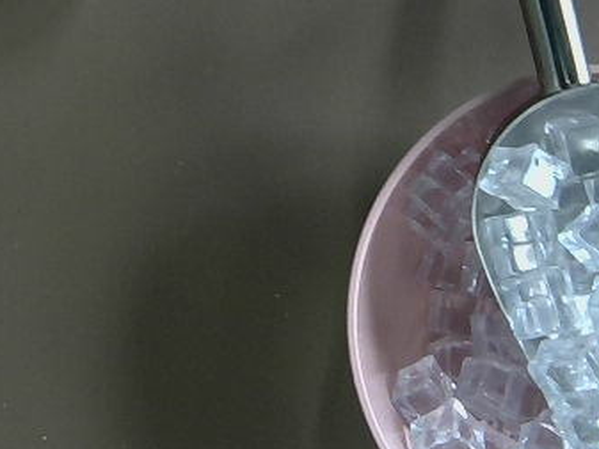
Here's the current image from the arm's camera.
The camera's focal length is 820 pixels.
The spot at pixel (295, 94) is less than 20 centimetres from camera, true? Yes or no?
No

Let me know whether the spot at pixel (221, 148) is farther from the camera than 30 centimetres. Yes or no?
Yes

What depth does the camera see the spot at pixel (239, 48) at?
The spot at pixel (239, 48) has a depth from the camera of 42 centimetres.

